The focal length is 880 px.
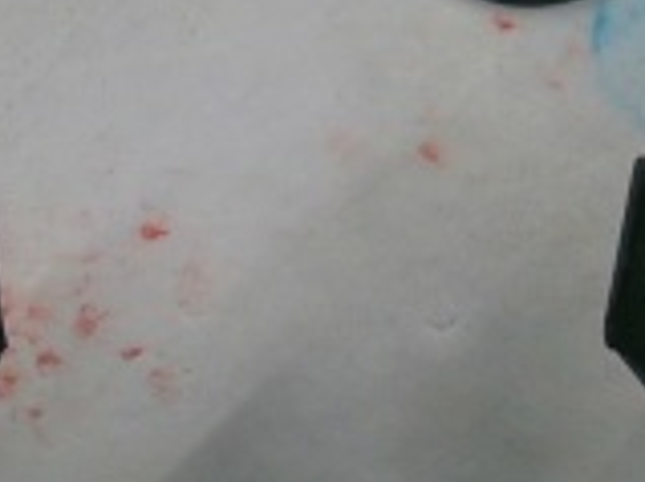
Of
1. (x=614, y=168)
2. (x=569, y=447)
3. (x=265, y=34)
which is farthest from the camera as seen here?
(x=265, y=34)

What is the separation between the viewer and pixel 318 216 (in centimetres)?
13.7

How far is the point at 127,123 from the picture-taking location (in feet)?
0.496

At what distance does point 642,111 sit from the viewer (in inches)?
5.51

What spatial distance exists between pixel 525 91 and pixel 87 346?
0.262 feet

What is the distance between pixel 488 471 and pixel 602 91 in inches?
2.53

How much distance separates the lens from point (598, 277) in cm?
12.7

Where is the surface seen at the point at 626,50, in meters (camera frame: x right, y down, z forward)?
(0.048, -0.031, 0.146)

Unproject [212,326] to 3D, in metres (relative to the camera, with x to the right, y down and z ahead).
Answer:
(-0.016, 0.013, 0.130)

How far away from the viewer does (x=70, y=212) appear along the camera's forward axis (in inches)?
5.63

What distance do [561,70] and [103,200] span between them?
7.7cm

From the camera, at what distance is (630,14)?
15.0 centimetres

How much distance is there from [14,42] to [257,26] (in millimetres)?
47

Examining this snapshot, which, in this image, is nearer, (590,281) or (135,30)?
(590,281)

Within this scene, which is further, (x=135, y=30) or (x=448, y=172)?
(x=135, y=30)

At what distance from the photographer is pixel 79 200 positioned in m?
0.144

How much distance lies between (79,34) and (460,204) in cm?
7.9

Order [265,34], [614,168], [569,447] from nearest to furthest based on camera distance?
1. [569,447]
2. [614,168]
3. [265,34]

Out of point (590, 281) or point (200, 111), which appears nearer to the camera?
point (590, 281)

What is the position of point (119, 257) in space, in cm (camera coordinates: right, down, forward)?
(-3.2, 0.3, 13.7)

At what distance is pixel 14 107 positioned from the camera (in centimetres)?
15.6

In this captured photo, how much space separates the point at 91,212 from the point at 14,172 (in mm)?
18

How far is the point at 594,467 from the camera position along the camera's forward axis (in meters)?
0.114
